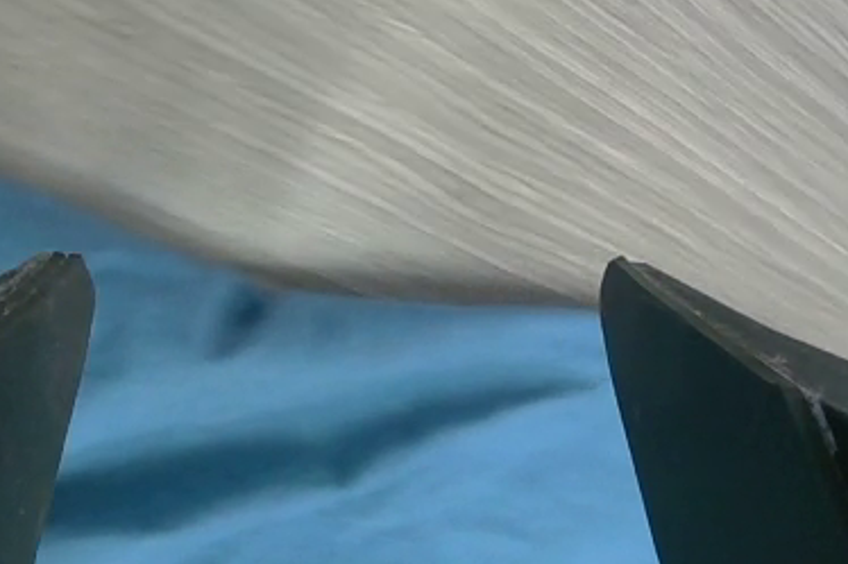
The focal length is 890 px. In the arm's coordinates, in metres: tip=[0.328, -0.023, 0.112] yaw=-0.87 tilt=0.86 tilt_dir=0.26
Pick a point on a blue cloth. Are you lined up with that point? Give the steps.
Blue cloth: pixel (320, 503)
Spot straight below the gripper: (180, 191)
Gap right in the picture ≈ 0.039 m
Gap up in the picture ≈ -0.095 m
Picture right, in the arm's axes = (cos(yaw), sin(yaw)) = (cos(-0.87), sin(-0.87)) = (0.645, -0.764)
Picture up, in the arm's axes = (-sin(yaw), cos(yaw)) = (0.764, 0.645)
Move = gap right × picture right + gap up × picture up = 0.039 × (0.645, -0.764) + (-0.095) × (0.764, 0.645) = (-0.047, -0.091) m
New position = tip + move = (0.328, -0.023) + (-0.047, -0.091) = (0.281, -0.114) m
Length of the move = √((-0.047)² + (-0.091)²) = 0.102 m
Lined up (within 0.02 m)? 0.102 ≥ 0.02, so no
